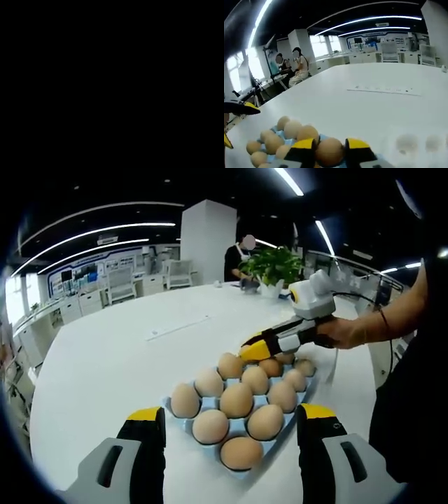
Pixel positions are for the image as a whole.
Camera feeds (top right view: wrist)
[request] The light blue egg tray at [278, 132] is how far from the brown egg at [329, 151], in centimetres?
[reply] 13.4 centimetres
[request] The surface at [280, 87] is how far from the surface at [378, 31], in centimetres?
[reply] 701.9 centimetres
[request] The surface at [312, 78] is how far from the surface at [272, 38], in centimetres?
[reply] 136.8 centimetres
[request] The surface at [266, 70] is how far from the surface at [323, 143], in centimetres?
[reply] 479.2 centimetres
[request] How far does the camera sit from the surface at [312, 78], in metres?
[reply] 0.737 metres
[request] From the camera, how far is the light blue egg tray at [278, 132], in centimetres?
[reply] 15.2 centimetres
